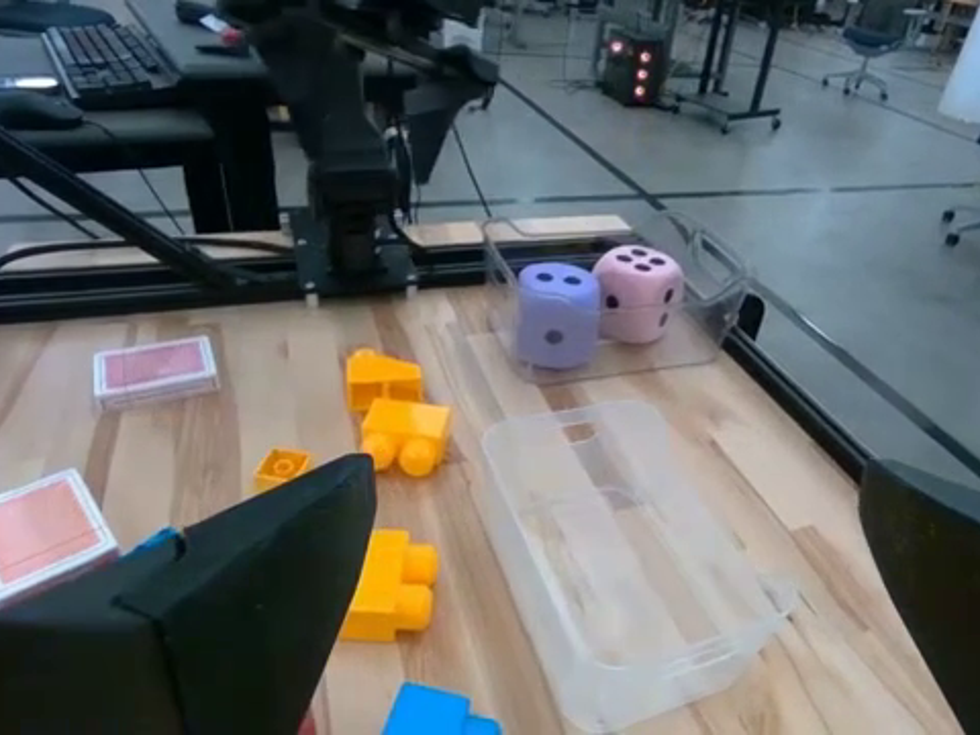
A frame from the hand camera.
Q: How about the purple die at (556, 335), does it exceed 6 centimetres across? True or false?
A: True
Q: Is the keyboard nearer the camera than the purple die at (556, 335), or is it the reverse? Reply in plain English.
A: The closer one is the purple die.
